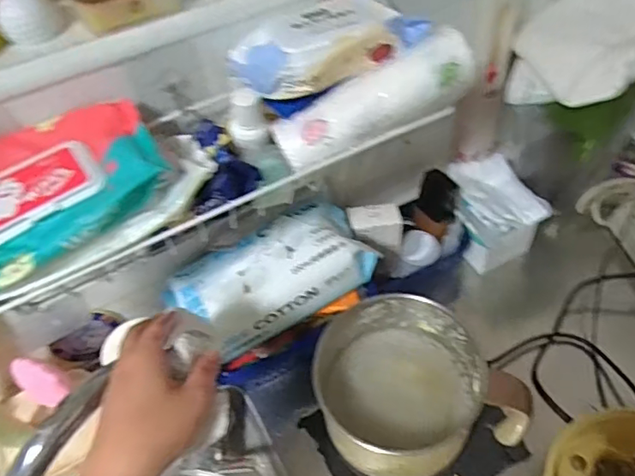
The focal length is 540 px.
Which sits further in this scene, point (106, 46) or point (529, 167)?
point (529, 167)

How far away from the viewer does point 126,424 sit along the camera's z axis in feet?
1.041

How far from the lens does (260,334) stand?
578mm

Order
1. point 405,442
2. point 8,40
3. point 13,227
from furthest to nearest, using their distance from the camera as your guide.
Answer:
point 405,442, point 8,40, point 13,227

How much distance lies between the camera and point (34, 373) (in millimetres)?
585

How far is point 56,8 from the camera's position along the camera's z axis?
1.459 feet

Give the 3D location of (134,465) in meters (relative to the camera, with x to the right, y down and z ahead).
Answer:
(-0.101, 0.126, 0.305)

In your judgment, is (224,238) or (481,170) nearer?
(224,238)

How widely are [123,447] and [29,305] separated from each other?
178 millimetres

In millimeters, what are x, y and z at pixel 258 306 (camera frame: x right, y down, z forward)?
(-62, 72, 572)

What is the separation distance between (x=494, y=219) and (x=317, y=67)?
1.244ft

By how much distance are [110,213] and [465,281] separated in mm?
538

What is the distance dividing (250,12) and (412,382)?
16.41 inches

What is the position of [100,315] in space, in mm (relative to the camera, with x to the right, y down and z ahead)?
(-252, 90, 642)

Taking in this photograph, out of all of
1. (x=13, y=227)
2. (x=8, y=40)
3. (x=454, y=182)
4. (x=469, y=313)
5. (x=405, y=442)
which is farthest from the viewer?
(x=469, y=313)

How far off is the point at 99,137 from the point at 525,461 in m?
0.540

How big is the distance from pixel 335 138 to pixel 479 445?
0.384 metres

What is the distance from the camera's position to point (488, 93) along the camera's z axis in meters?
0.679

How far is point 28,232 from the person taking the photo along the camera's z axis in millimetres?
393

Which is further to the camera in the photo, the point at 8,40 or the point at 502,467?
the point at 502,467

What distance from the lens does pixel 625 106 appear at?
678 millimetres

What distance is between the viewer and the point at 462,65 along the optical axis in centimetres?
44.8

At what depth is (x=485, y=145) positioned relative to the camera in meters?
0.748
